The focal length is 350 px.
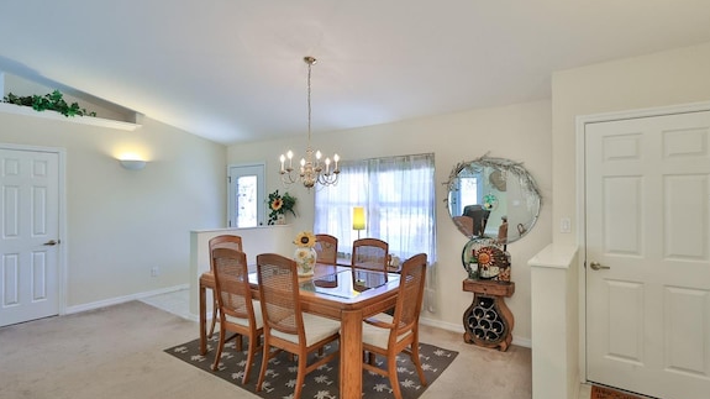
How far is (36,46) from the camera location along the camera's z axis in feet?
11.2

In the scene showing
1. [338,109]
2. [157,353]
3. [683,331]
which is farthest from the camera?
[338,109]

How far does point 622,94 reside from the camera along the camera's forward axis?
101 inches

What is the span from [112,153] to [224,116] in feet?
5.40

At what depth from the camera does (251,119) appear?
4688mm

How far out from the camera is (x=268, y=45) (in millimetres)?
2847

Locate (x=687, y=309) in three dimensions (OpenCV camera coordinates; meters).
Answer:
(2.25, 0.74, 2.38)

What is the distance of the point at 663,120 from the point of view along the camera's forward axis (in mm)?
2428

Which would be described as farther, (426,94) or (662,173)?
(426,94)

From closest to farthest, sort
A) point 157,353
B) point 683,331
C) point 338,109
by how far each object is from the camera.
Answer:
point 683,331 < point 157,353 < point 338,109

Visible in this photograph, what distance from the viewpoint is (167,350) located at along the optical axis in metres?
3.28

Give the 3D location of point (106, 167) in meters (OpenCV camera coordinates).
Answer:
(-3.40, -0.44, 4.76)

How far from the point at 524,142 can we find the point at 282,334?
2.77m

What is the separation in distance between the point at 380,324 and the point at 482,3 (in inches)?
84.9

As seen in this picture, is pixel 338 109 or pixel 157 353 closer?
pixel 157 353

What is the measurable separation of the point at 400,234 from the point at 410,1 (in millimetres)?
2525

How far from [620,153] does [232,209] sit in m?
5.57

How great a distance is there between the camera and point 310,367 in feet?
7.87

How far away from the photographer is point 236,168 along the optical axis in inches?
241

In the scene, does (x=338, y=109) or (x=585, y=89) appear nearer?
(x=585, y=89)

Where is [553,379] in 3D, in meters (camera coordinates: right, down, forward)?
(1.09, 0.99, 1.93)

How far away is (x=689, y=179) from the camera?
92.9 inches

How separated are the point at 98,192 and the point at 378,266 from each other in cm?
395
